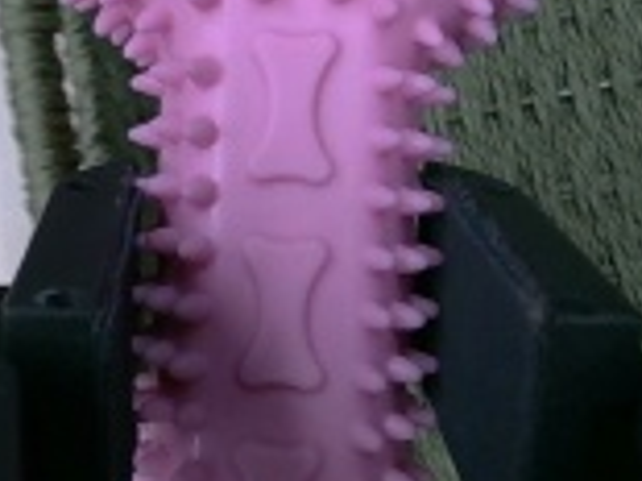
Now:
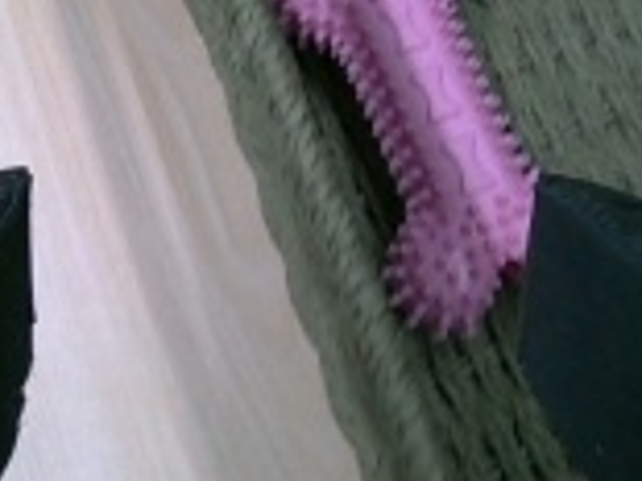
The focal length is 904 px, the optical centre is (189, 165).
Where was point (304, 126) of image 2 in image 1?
moved
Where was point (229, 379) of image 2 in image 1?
out of view
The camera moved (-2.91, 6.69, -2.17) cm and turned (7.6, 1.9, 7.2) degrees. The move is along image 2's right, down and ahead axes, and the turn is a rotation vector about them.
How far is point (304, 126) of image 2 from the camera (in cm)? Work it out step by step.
In image 1: it moved, so can't triangulate
Depth ≈ 19.9 cm
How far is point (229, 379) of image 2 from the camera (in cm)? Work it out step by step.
In image 1: out of view, so can't triangulate
Depth ≈ 25.6 cm
